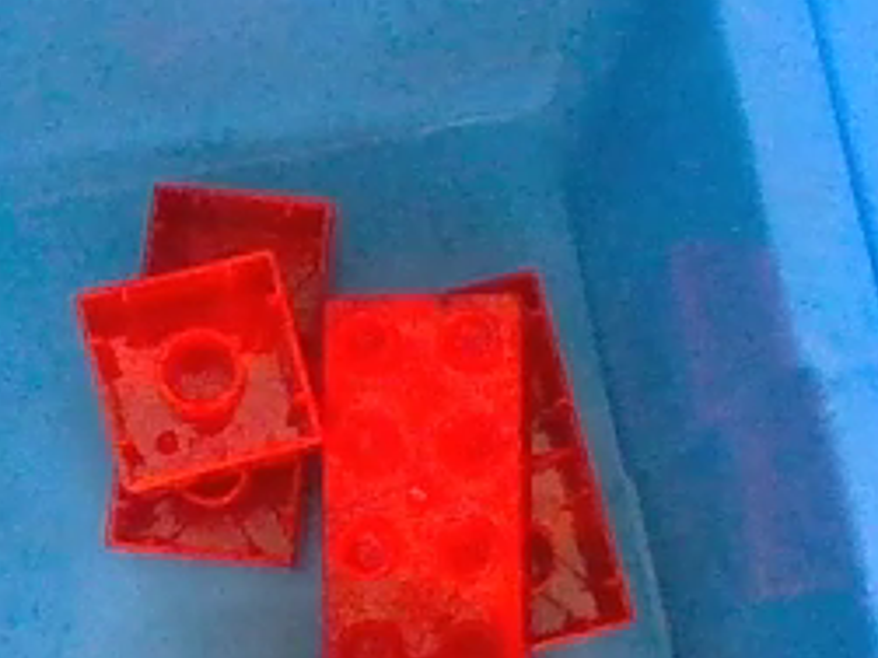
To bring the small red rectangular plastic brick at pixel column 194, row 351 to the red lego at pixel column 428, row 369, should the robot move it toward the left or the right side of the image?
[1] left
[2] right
2
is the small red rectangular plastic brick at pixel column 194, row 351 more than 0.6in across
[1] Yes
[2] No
1
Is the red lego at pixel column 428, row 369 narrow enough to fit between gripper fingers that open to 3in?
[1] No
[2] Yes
2
